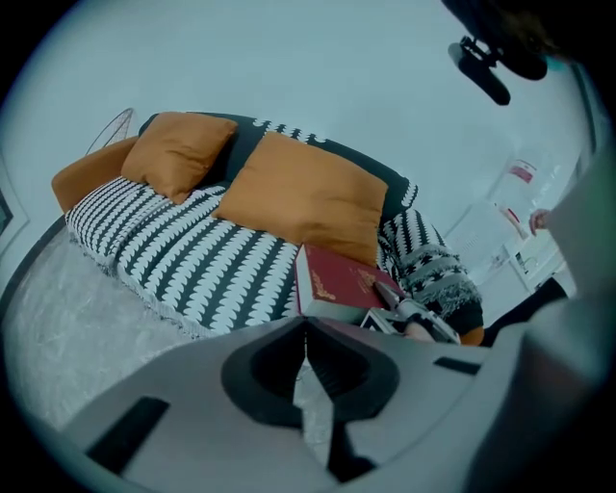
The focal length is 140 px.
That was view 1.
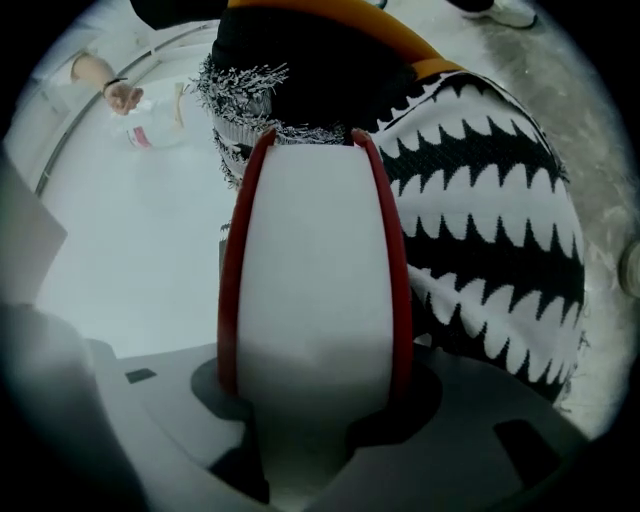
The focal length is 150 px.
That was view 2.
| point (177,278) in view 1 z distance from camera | 23.9cm. |
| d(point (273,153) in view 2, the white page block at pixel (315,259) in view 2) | 7.9cm. |
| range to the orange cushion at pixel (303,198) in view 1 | 37.3cm. |
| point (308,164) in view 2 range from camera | 8.5cm. |
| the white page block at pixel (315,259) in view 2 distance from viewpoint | 6.6cm. |
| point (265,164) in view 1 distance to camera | 38.4cm. |
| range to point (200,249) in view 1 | 29.6cm. |
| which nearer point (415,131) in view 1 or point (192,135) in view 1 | Point (192,135) in view 1. |
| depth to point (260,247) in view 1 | 35.3cm. |
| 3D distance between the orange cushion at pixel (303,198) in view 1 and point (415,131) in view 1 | 57.4cm. |
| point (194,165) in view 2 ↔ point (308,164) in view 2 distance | 78.8cm. |
